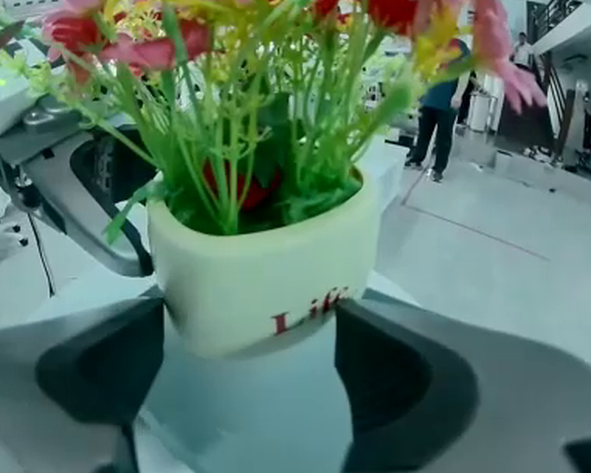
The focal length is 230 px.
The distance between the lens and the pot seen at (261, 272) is 72mm.
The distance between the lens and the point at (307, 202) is 85mm.
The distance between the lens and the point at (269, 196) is 85mm.
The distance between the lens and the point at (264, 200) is 86mm.
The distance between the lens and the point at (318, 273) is 83mm.
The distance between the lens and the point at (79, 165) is 91mm.
